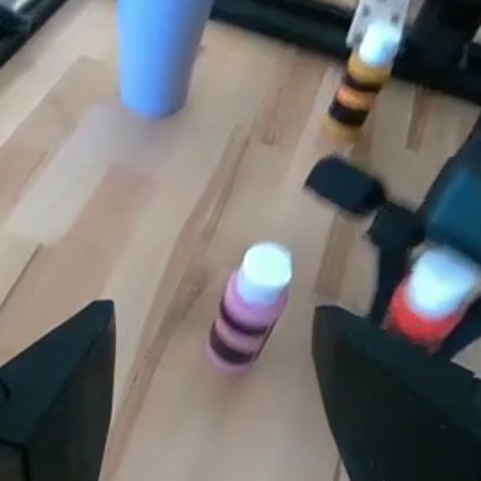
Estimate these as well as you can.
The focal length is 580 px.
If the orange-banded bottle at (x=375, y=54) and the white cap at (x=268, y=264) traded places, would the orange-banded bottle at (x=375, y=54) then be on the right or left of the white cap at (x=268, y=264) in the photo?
left
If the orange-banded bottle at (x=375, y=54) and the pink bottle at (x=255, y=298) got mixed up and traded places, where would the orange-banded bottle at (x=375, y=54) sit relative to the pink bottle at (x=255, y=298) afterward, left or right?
left
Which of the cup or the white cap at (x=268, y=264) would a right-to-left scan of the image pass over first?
the white cap
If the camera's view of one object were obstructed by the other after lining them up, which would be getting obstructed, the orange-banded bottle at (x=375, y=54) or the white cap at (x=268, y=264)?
the orange-banded bottle
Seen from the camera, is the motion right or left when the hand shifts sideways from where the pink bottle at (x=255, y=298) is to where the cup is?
left
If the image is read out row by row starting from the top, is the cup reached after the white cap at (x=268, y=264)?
no
